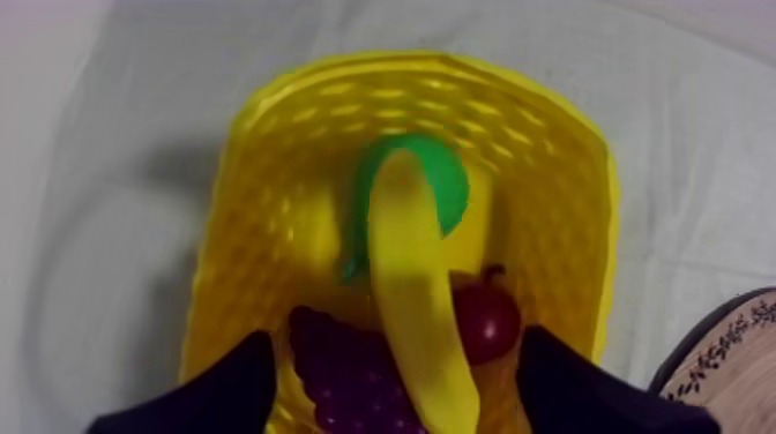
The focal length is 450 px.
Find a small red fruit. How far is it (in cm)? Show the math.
Pixel: (487, 324)
Endpoints: (473, 283), (502, 357)
Size in the image = sqrt((502 - 473)**2 + (357 - 283)**2) = 79 px
Physical size ~ 4.7 cm
Depth = focal length * physical size / size in the image = 450 * 4.7 / 79 = 26.8 cm
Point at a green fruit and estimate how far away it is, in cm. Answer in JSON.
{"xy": [448, 185], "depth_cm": 26.5}
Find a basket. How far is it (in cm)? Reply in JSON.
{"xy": [561, 221], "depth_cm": 22.9}
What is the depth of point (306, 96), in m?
0.226
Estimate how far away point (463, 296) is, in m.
0.255
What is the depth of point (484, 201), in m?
0.285
